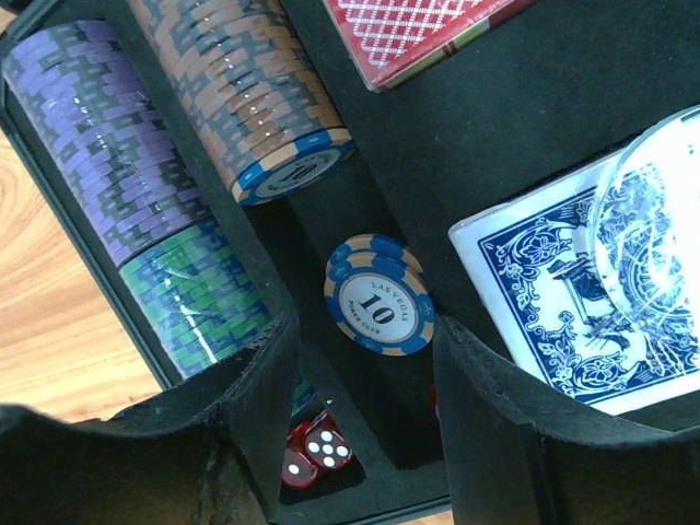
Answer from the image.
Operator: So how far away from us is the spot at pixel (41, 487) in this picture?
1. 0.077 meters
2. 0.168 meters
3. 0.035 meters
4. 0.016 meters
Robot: 3. 0.035 meters
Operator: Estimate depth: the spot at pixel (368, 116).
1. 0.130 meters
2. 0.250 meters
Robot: 1. 0.130 meters
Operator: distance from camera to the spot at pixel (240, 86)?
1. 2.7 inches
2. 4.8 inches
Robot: 2. 4.8 inches
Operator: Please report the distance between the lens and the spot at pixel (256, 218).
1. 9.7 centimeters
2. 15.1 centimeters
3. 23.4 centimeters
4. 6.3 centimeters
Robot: 2. 15.1 centimeters
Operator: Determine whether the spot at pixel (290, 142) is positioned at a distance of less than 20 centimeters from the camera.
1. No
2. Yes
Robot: 2. Yes
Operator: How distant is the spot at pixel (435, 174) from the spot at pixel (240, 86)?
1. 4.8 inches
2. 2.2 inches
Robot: 2. 2.2 inches
